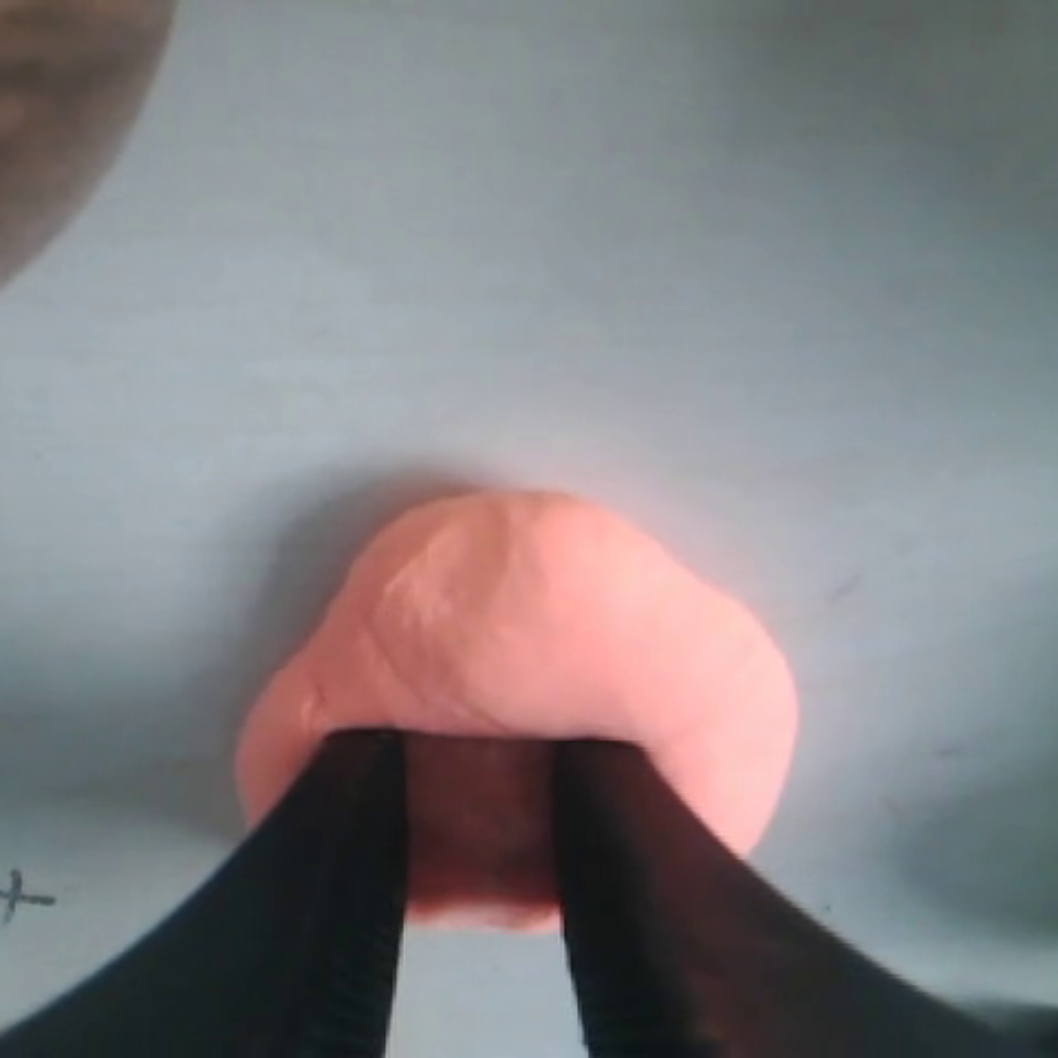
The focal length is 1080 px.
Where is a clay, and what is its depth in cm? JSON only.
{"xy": [508, 622], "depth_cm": 10.8}
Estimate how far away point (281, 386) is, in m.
0.113
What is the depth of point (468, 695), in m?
0.109
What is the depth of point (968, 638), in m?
0.122
